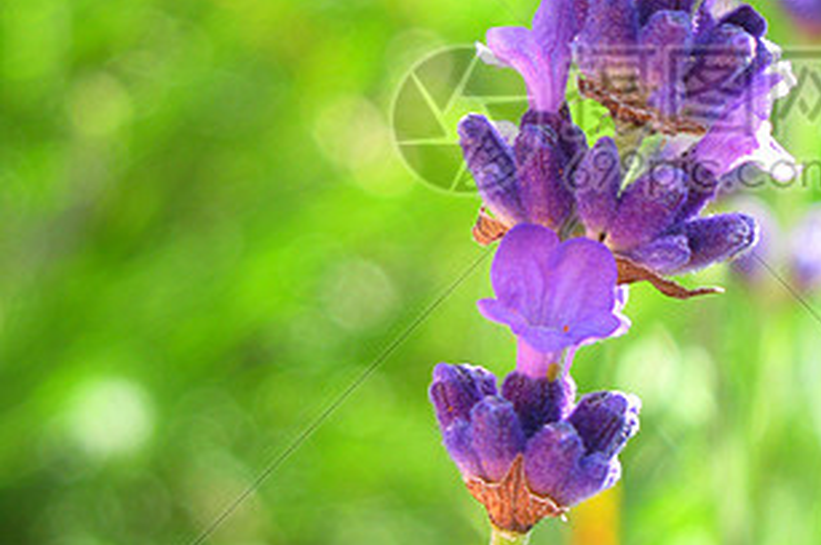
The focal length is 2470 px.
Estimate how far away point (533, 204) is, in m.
0.144
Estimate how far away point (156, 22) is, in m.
0.295
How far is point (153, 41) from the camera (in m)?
0.295
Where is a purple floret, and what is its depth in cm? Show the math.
Location: (530, 439)
Edge pixels: (437, 418), (616, 458)
Apparent size = sqrt((616 - 437)^2 + (458 - 418)^2) = 183 px
Real size: about 1.1 cm
Depth = focal length * real size / apparent size = 2470 * 1.1 / 183 = 14.8 cm
